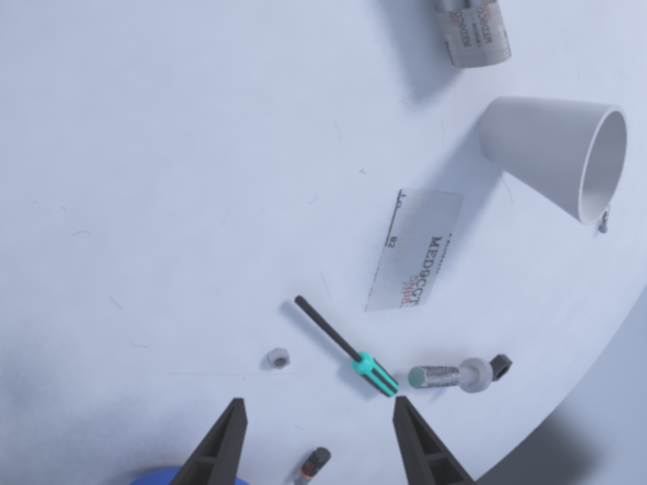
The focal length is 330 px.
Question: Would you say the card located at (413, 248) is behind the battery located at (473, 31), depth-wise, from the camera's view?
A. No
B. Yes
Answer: B

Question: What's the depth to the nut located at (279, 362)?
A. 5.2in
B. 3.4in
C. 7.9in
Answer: C

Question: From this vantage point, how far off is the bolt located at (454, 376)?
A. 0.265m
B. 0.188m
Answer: A

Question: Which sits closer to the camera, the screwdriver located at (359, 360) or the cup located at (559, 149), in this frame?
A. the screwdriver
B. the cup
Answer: B

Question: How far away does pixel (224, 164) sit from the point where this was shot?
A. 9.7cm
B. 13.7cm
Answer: B

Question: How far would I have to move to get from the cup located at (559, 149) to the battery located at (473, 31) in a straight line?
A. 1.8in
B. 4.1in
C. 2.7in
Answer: C

